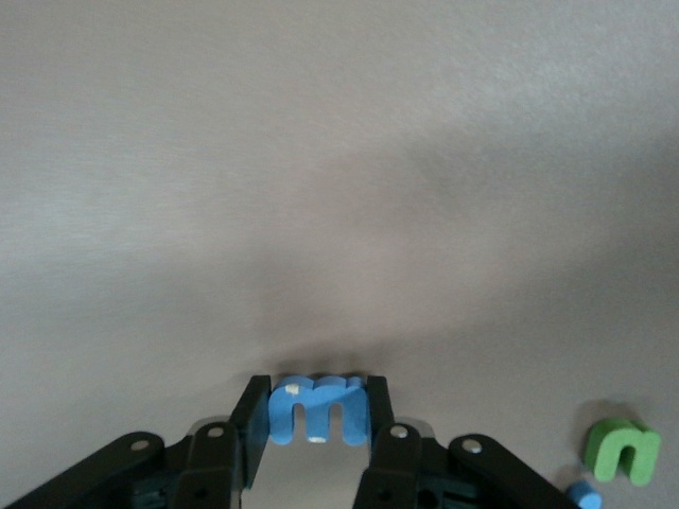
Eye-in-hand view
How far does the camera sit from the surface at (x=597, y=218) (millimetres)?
Around 155 millimetres.

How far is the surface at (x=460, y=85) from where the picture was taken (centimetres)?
Around 14.7 centimetres.

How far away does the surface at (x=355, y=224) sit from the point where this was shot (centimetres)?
Around 15.6 centimetres.

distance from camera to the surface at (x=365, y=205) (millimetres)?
Around 154 millimetres.

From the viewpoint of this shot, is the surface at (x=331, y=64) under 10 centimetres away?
No.

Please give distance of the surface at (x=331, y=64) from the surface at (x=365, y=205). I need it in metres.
Around 0.051 metres.

